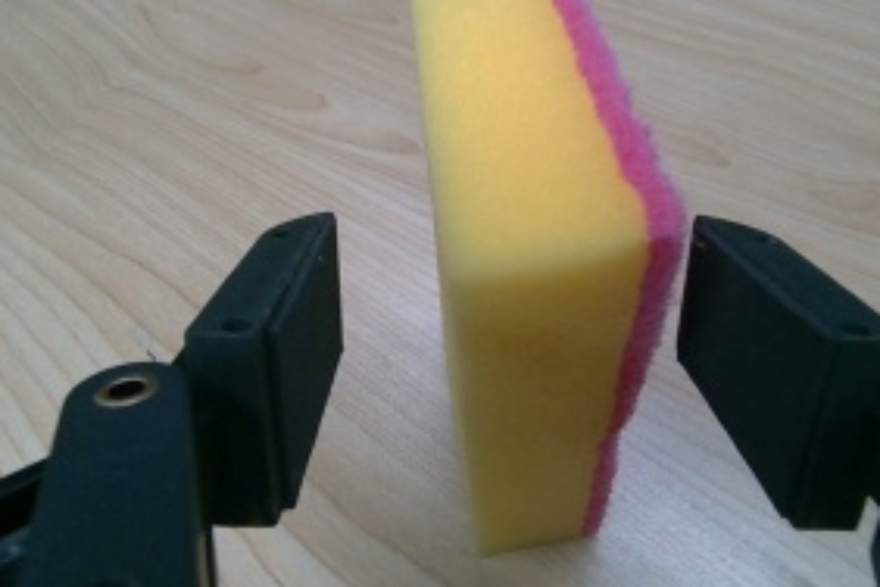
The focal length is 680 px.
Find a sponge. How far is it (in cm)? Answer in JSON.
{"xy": [563, 220], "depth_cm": 8.0}
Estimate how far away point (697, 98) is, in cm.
26.4
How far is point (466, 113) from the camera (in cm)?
9.5
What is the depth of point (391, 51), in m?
0.299
